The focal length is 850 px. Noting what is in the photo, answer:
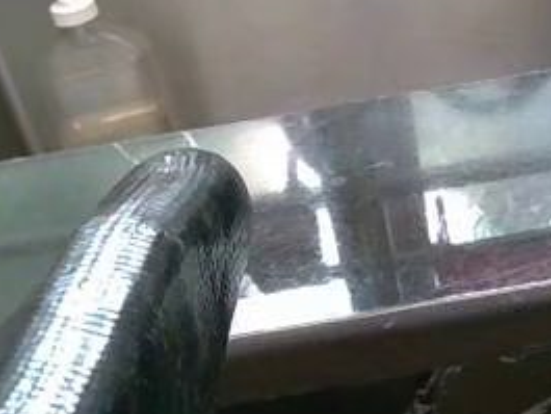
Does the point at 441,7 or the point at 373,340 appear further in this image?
the point at 441,7

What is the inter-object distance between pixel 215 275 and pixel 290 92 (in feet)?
1.886

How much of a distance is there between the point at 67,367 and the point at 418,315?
8.3 centimetres

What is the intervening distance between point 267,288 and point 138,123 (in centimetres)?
46.5

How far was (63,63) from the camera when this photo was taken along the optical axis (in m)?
0.574

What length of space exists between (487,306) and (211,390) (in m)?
0.061

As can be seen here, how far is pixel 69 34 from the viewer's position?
0.561m

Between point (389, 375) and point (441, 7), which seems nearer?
point (389, 375)

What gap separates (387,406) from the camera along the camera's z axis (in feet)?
0.488

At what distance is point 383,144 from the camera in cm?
17.7

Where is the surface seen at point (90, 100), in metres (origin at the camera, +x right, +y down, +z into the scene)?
(-0.123, -0.073, 0.588)

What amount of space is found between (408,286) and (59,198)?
3.37 inches

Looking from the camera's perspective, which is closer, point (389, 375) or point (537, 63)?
point (389, 375)

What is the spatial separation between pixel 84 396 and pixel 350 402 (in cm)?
9.2

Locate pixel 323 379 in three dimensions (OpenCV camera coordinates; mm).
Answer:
(8, 29, 145)

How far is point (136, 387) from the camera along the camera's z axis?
0.219ft

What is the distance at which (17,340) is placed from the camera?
0.067 meters

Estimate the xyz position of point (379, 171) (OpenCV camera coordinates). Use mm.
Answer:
(21, -7, 169)

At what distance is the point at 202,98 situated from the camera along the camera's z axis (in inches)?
26.27

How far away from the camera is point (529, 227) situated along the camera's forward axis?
0.144 meters

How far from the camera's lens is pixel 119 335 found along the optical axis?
67mm
